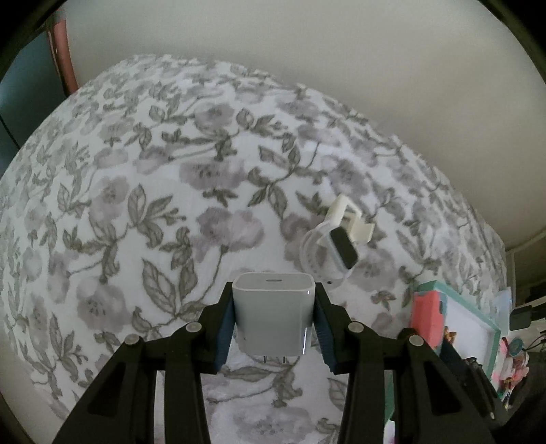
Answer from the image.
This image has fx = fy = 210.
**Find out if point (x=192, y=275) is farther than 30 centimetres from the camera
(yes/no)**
No

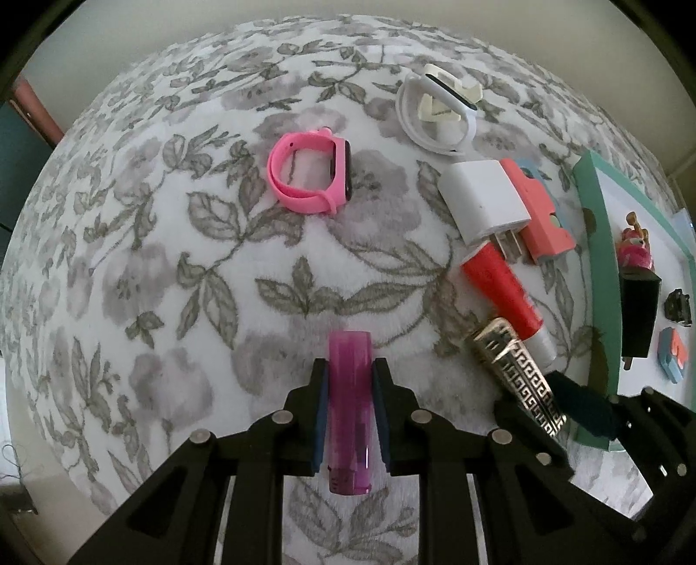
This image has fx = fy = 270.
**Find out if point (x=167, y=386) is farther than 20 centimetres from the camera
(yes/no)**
No

